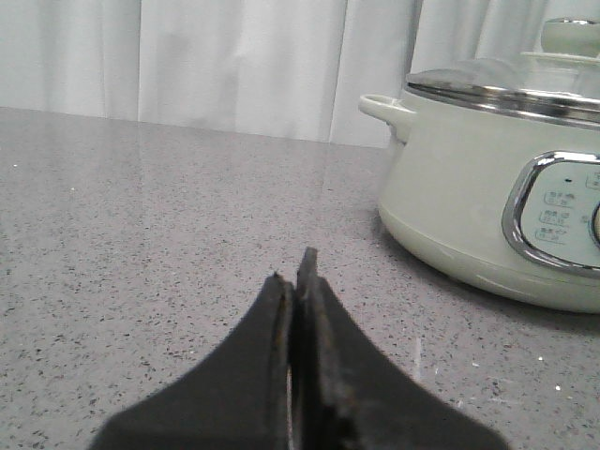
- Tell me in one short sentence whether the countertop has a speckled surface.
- Yes, the countertop has a speckled surface.
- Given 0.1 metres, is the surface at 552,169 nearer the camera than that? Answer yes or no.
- no
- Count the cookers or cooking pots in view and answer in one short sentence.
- There is one cooking pot in view.
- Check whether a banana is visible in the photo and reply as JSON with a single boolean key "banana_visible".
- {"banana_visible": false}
